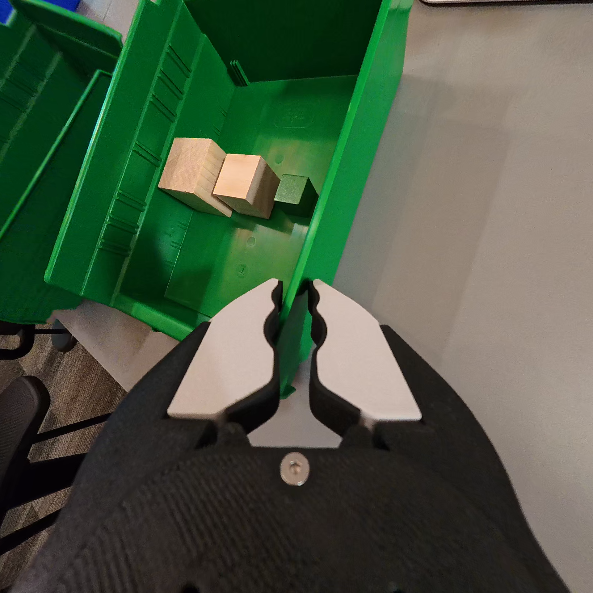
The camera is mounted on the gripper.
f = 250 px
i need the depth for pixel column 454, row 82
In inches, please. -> 7.9 in
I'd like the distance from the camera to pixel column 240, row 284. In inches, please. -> 9.3 in
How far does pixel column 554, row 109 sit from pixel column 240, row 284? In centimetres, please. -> 26.8 cm
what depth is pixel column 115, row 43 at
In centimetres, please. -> 23.1 cm
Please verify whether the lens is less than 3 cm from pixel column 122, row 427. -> nope
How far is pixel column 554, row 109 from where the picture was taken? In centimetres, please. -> 17.2 cm
